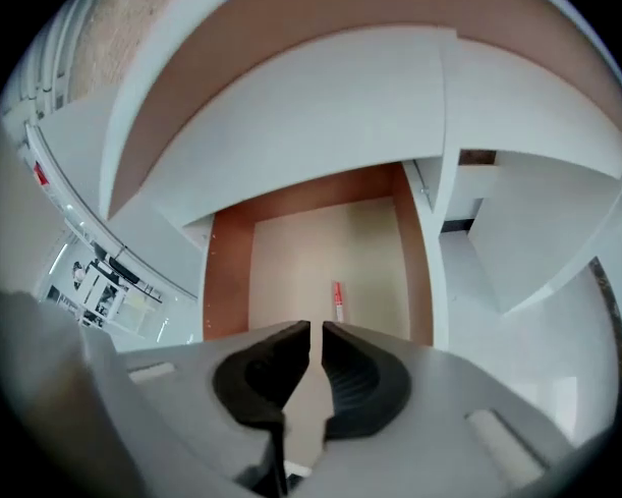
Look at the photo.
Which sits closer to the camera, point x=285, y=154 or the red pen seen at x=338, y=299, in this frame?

Point x=285, y=154.

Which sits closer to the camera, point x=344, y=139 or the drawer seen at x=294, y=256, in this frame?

Point x=344, y=139.

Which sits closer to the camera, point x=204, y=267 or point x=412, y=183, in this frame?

Point x=412, y=183.

